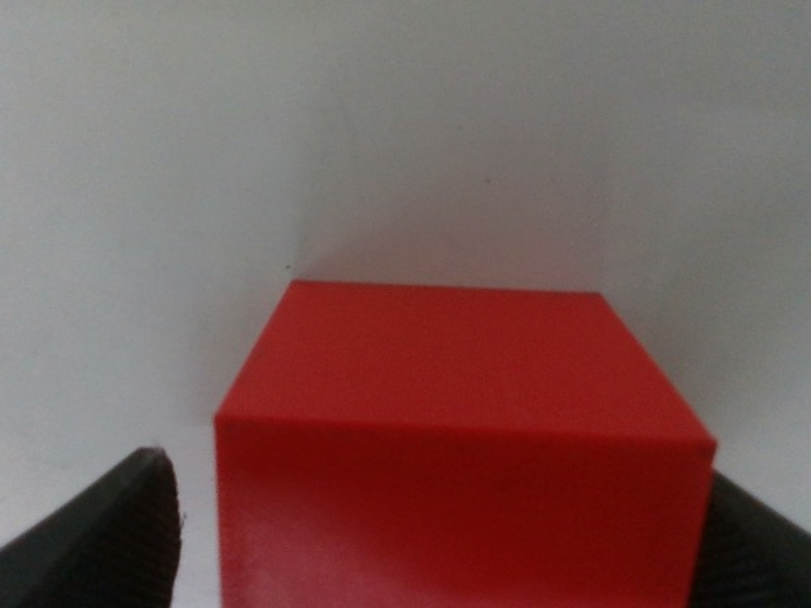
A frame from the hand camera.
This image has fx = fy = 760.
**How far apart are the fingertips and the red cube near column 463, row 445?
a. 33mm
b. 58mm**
a

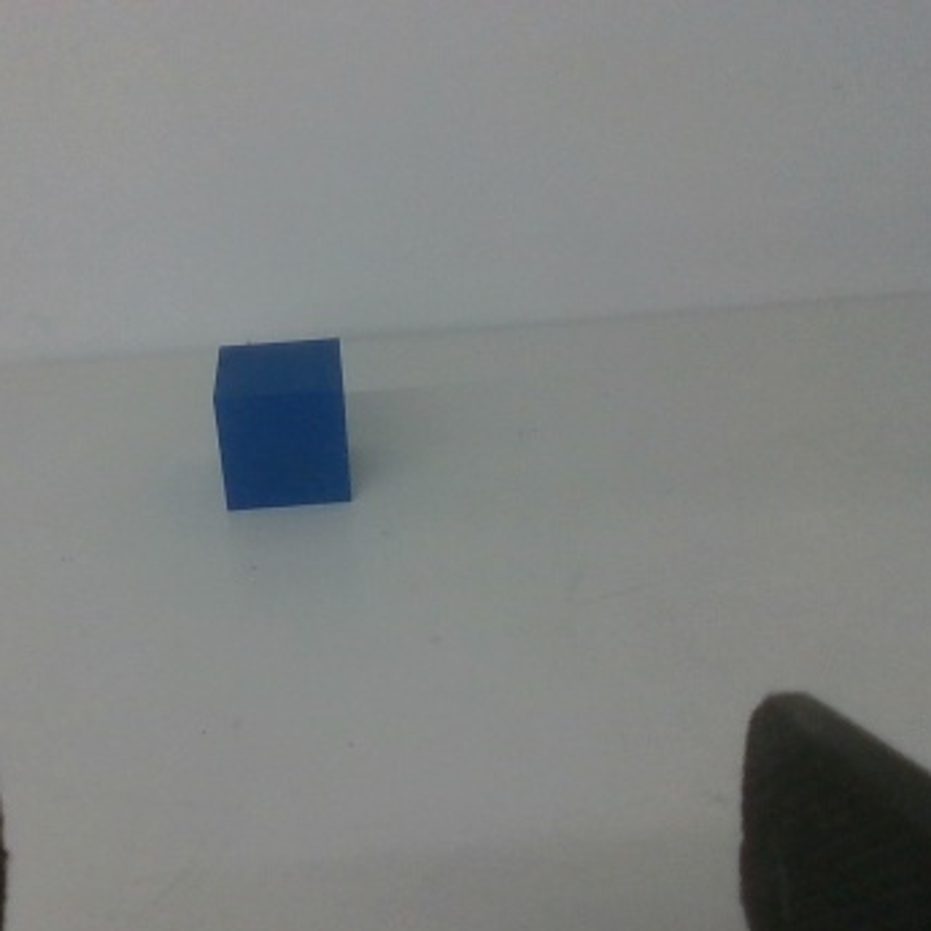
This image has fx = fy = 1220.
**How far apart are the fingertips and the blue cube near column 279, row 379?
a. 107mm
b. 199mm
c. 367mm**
c

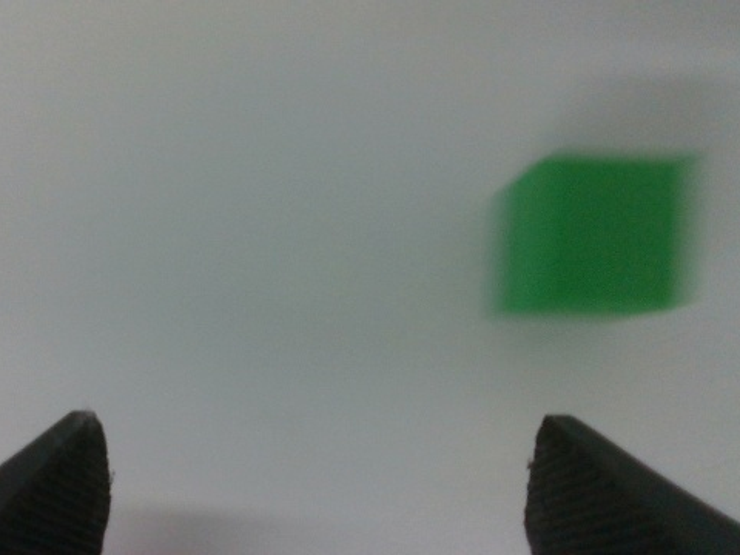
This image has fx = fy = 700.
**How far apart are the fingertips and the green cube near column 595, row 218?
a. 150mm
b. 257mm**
a

